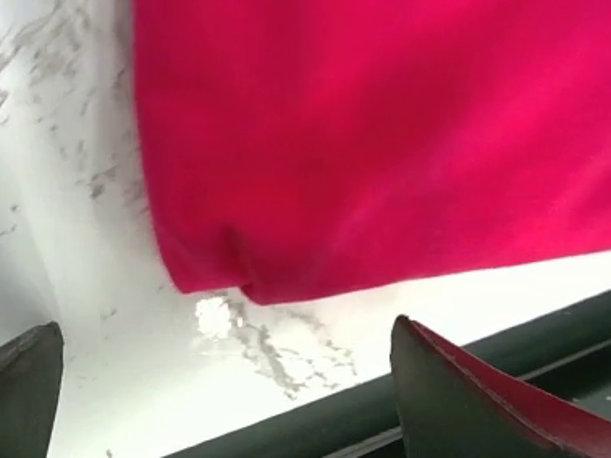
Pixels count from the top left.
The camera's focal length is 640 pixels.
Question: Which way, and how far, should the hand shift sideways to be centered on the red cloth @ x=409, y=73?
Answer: The off-center distance of the red cloth @ x=409, y=73 from the gripper centerline is 1.7 in right.

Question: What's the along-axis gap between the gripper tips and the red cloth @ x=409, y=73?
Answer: Ignoring sideways offset, the red cloth @ x=409, y=73 is ahead of the fingertips along the gripper's pointing direction by 1.9 in.

